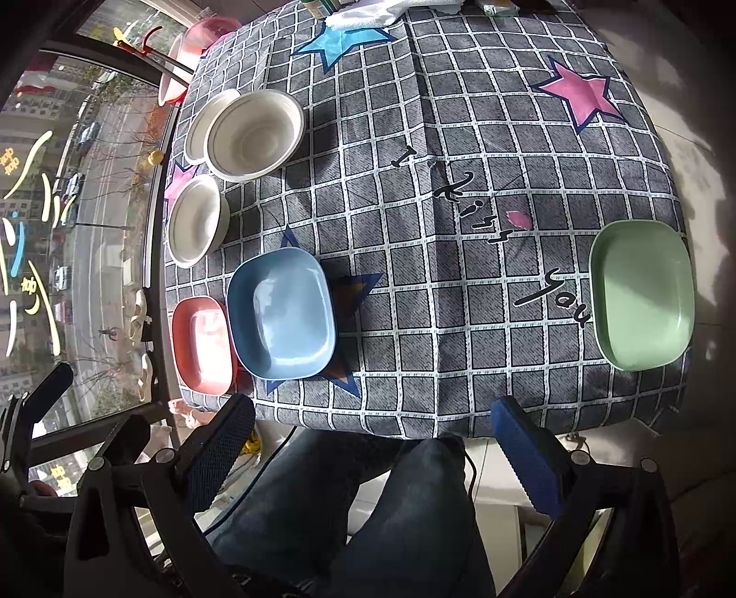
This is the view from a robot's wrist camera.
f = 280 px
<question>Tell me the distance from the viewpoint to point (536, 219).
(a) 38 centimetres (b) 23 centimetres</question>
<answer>(b) 23 centimetres</answer>
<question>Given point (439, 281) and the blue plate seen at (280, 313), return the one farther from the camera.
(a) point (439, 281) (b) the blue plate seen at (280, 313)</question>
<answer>(b) the blue plate seen at (280, 313)</answer>
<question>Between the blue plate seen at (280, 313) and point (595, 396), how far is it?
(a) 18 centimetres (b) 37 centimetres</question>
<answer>(b) 37 centimetres</answer>
